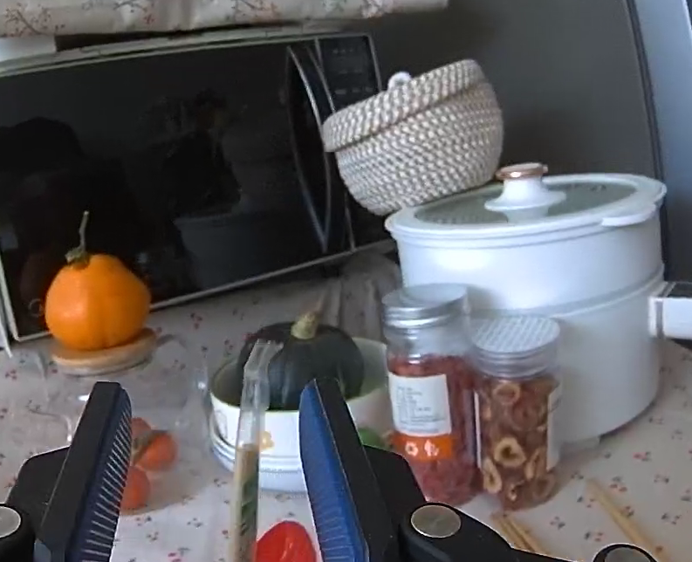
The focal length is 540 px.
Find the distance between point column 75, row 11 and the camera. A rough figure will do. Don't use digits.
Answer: four hundred ninety-six millimetres
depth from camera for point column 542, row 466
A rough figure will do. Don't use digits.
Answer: four hundred seven millimetres
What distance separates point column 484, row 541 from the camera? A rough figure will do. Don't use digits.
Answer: seventy-nine millimetres
